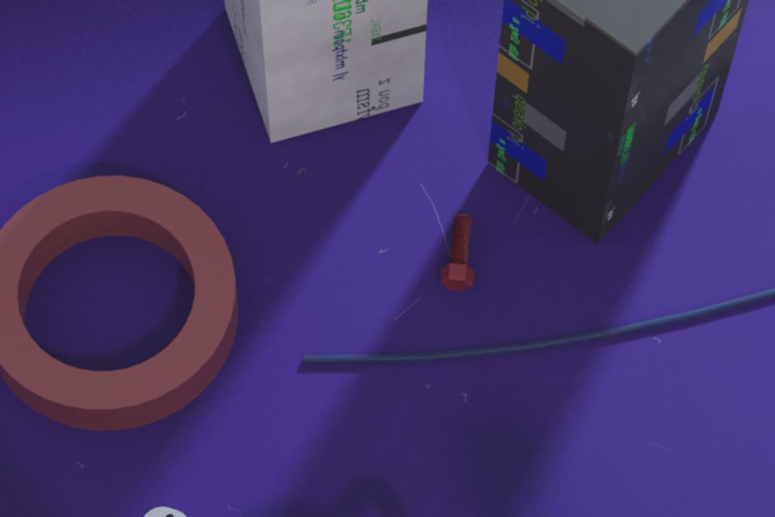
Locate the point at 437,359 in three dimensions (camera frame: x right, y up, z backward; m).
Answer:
(0.022, -0.043, -0.970)

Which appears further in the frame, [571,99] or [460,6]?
[460,6]

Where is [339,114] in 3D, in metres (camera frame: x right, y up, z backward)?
(-0.022, 0.065, -1.015)

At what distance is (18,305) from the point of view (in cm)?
96.0

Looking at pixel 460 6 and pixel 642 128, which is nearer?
pixel 642 128

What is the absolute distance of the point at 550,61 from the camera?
0.903 meters

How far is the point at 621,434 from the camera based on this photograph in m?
0.959

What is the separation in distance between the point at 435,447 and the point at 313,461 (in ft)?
0.171

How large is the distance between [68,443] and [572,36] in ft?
0.910

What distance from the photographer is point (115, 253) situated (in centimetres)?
99.4

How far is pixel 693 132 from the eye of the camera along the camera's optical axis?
101.2 cm

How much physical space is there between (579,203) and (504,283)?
49mm

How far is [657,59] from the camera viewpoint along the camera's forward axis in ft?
2.887

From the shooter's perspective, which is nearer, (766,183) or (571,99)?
(571,99)

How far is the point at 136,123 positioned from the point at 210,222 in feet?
0.252

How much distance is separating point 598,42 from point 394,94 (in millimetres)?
170

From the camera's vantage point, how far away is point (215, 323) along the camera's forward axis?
3.128 ft

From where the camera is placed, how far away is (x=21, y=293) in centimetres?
97.0

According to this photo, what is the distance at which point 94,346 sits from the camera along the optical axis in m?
0.975

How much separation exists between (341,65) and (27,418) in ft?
0.669

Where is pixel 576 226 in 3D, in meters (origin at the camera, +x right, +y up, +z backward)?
(0.084, 0.014, -0.999)
